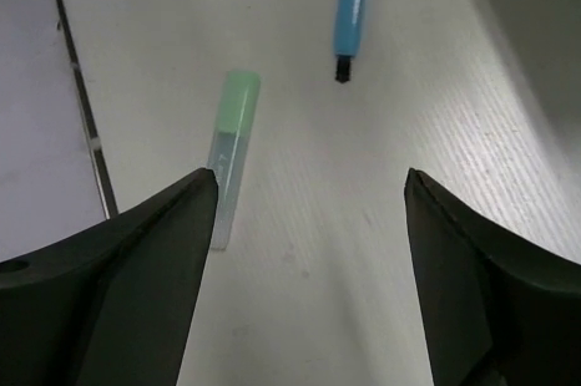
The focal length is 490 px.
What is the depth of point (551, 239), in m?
0.291
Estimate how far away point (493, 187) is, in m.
0.302
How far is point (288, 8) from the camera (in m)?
0.347
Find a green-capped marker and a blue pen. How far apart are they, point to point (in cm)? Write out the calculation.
Green-capped marker: pixel (231, 146), depth ~ 32.8 cm
Blue pen: pixel (353, 3), depth ~ 33.2 cm
Gap in the image plane ~ 12.7 cm
Depth gap = 33.2 - 32.8 = 0.4 cm
Straight-line distance = sqrt(gap in the image plane**2 + depth gap**2) = sqrt(12.7**2 + 0.4**2) = 12.7 cm
